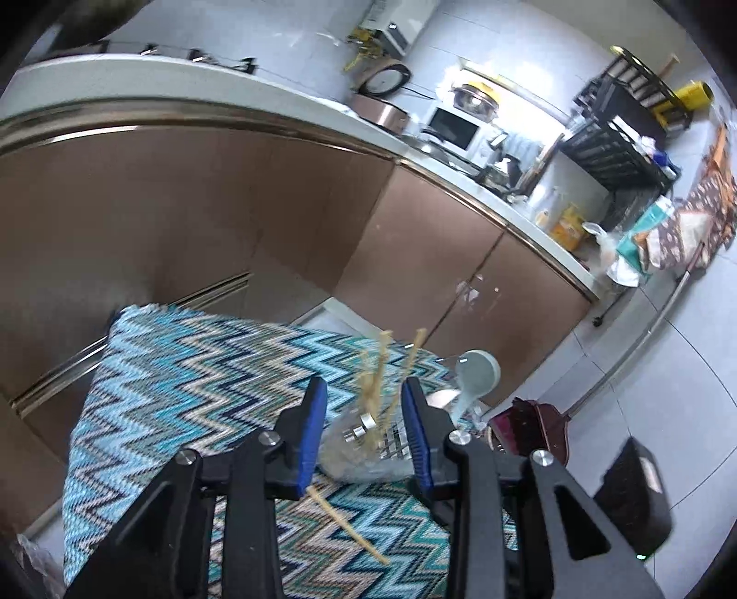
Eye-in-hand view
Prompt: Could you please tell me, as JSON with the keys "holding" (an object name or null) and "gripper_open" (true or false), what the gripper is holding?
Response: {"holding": null, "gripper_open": true}

Prompt: Give me the range from the camera to the blue zigzag cloth at (184,369). (Unit: m) Format: JSON
Response: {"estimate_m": 0.307}

Prompt: Which is farther out, the point at (535,424) or the surface at (374,250)? Format: JSON
Response: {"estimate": "surface at (374,250)"}

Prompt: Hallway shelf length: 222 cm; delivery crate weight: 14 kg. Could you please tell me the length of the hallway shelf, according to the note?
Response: 222 cm

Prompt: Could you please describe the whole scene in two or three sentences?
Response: The view shows a tiled kitchen with brown cabinets under a long, light-coloured counter that holds a microwave and other kitchen items. In front, a surface covered with a zigzag-patterned cloth holds a clear container of utensils, with a thin stick lying on the cloth nearby. A black gripper with blue fingertips reaches in from the bottom of the view.

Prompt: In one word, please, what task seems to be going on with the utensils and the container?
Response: Tidying

